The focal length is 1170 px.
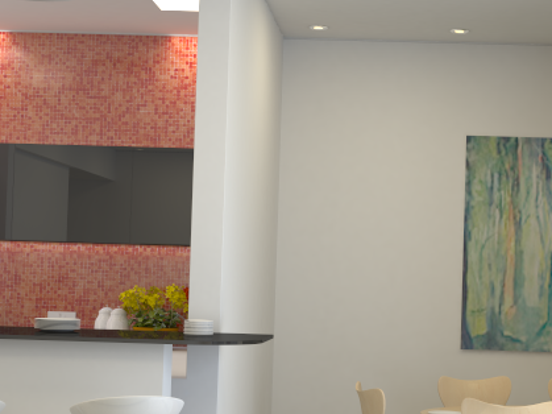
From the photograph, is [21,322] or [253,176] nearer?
[253,176]

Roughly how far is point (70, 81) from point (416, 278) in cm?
284

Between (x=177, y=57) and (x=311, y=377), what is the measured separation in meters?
2.46

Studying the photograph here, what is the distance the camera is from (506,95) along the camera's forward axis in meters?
8.16

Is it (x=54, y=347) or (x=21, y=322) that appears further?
(x=21, y=322)

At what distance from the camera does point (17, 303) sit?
844 centimetres

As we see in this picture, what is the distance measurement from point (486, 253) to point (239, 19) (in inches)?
113

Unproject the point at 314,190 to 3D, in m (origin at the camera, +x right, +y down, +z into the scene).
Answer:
(0.27, -0.12, 8.26)

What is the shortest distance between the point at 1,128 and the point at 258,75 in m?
2.39

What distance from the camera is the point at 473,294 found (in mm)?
8078

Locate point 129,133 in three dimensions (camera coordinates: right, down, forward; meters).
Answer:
(-1.03, -0.52, 8.43)

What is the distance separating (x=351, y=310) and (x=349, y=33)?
1931 mm

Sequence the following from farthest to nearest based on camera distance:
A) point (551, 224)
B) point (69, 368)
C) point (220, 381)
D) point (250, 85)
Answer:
point (551, 224)
point (250, 85)
point (220, 381)
point (69, 368)

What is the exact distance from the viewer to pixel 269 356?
797cm

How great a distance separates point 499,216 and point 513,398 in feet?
4.19

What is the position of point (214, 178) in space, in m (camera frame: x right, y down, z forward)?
(-0.30, -0.14, 5.82)

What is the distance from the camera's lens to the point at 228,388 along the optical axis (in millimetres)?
6110

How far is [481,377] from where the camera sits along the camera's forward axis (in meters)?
8.05

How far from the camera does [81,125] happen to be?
847 centimetres

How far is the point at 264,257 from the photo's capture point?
7520 mm

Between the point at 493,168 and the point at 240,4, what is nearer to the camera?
the point at 240,4

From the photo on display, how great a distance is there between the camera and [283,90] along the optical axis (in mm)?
8334

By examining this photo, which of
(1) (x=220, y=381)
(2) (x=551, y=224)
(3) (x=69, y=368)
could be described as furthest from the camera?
(2) (x=551, y=224)
